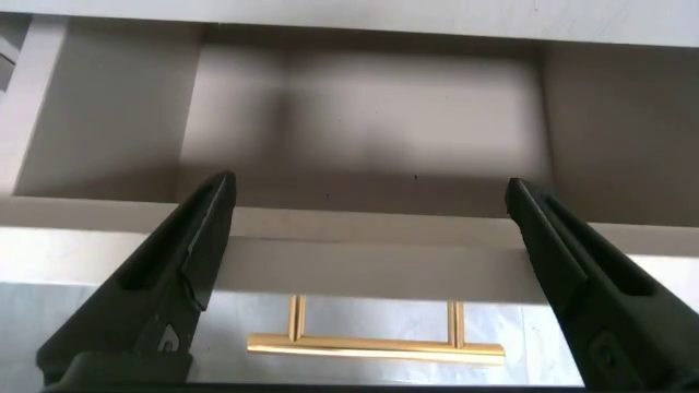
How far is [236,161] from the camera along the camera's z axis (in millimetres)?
315

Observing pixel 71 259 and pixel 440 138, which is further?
pixel 440 138

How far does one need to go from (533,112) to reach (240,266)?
0.999ft

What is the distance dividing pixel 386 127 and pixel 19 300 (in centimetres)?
68.6

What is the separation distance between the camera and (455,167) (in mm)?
317

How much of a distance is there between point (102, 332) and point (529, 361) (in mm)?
660

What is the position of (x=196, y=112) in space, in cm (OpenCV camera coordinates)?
(-13.8, -7.5, 32.4)

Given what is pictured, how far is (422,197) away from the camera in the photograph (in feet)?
1.02

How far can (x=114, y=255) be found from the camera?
0.13m

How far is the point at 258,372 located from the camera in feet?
1.90

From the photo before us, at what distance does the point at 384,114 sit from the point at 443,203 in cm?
9.6

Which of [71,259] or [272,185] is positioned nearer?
[71,259]

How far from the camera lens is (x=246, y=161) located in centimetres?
31.6

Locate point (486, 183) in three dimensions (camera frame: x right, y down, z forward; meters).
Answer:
(0.121, -0.010, 0.314)

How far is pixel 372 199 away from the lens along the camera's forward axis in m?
0.31

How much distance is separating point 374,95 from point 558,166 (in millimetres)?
174

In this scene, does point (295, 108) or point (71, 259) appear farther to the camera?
point (295, 108)

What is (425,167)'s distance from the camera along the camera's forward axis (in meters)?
0.32

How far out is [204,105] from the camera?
0.33 m

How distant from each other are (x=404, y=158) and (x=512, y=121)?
0.349ft

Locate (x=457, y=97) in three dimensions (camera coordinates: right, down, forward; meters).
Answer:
(0.100, -0.091, 0.331)
